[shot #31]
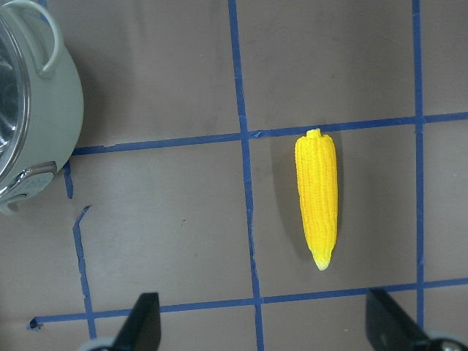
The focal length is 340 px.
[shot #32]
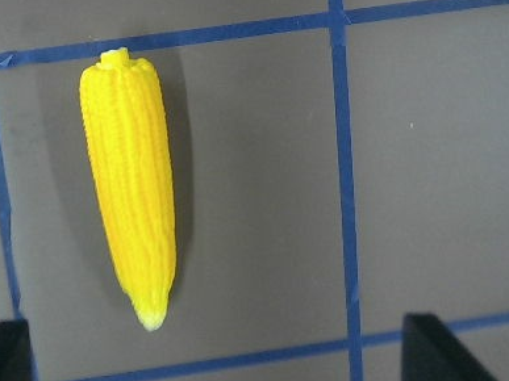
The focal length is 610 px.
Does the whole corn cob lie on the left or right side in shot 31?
right

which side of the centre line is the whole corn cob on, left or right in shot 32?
left

